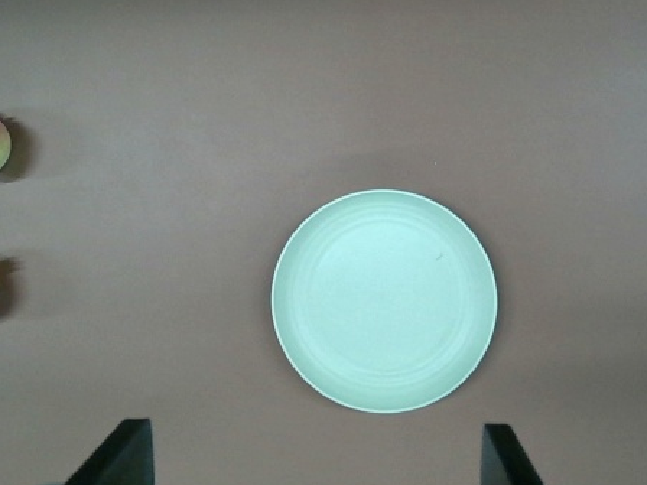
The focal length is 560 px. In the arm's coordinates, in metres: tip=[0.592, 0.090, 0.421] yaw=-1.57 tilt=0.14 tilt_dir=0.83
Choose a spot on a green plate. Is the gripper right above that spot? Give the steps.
Green plate: pixel (386, 285)
Going straight down, the gripper lands at: (387, 279)
Error right in the image ≈ -0.001 m
Error up in the image ≈ -0.006 m
Image right, in the arm's axes = (cos(yaw), sin(yaw)) = (cos(-1.57), sin(-1.57)) = (0.001, -1.000)
Image up, in the arm's axes = (-sin(yaw), cos(yaw)) = (1.000, 0.001)
Move = error right * image right + error up * image up = -0.001 * (0.001, -1.000) + (-0.006) * (1.000, 0.001) = (-0.006, 0.001) m
New position = tip + move = (0.592, 0.090) + (-0.006, 0.001) = (0.586, 0.091) m
Distance to move = sqrt((-0.006)^2 + 0.001^2) = 0.006 m
Lined up (within 0.02 m)? 0.006 < 0.02, so yes
